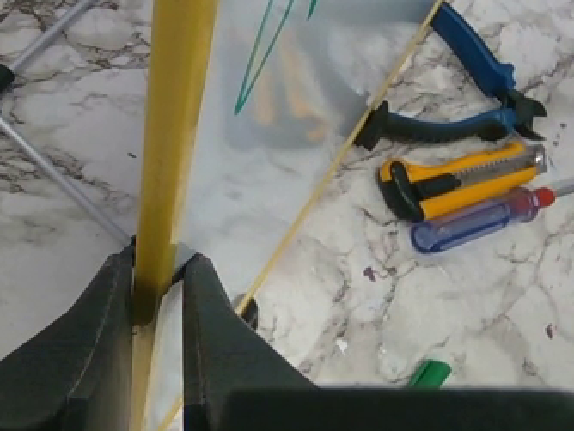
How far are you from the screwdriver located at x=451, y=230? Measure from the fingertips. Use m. 0.30 meters
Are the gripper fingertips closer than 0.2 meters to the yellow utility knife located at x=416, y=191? nope
